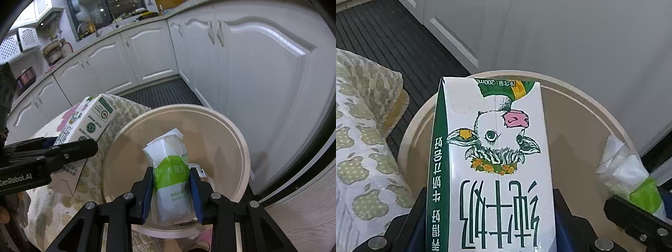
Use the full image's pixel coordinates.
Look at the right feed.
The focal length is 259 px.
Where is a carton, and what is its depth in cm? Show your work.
Pixel: (494, 216)
Opposite edges: (427, 219), (554, 212)
Apparent size = sqrt((554 - 427)**2 + (219 - 212)**2) = 127 px
Real size ~ 4.8 cm
Depth = focal length * real size / apparent size = 259 * 4.8 / 127 = 9.8 cm
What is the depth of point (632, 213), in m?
0.139
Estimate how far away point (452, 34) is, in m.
0.835
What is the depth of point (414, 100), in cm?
81.3
